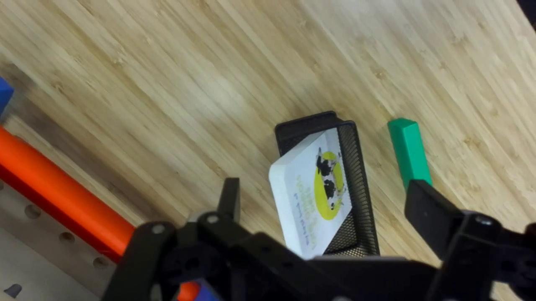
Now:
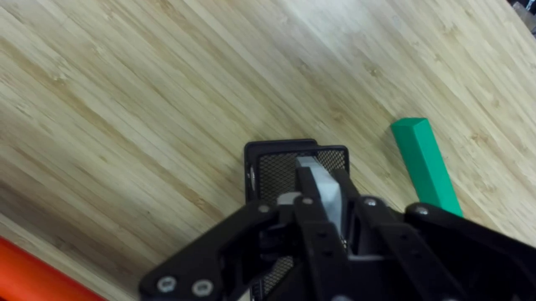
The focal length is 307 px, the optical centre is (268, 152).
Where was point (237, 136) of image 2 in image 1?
[252, 120]
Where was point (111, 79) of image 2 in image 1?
[156, 65]
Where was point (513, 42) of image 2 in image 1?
[523, 56]
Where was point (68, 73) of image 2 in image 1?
[124, 58]
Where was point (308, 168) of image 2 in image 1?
moved
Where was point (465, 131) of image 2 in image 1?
[458, 135]
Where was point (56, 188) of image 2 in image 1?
[111, 146]
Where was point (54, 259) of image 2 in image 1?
[107, 198]
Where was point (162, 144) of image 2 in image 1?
[192, 120]
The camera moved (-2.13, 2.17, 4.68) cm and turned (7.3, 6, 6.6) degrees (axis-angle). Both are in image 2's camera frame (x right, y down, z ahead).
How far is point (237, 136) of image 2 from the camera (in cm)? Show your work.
Match in image 1: (252, 120)
Lens distortion: small
With the camera's turn undone = (252, 120) rotated by (-7.3, -6, -6.6) degrees = (218, 163)
Shift in y = 163 - 136 = 27 px
Pixels from centre = 163 - 152 = 11 px
Depth = (focal length × move down - pixels from centre × move ahead) / shift = (307 × 2.17 - 11 × 4.68) / 27 = (666.19 - 51.48) / 27 = 614.71 / 27 = 22.8 cm
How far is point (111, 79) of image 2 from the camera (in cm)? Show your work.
Match in image 1: (156, 65)
Lens distortion: small
With the camera's turn undone = (156, 65) rotated by (-7.3, -6, -6.6) degrees = (114, 118)
Shift in y = 118 - 79 = 39 px
Pixels from centre = 118 - 152 = -34 px
Depth = (focal length × move down - pixels from centre × move ahead) / shift = (307 × 2.17 - (-34) × 4.68) / 39 = (666.19 - (-159.12)) / 39 = 825.31 / 39 = 21.2 cm
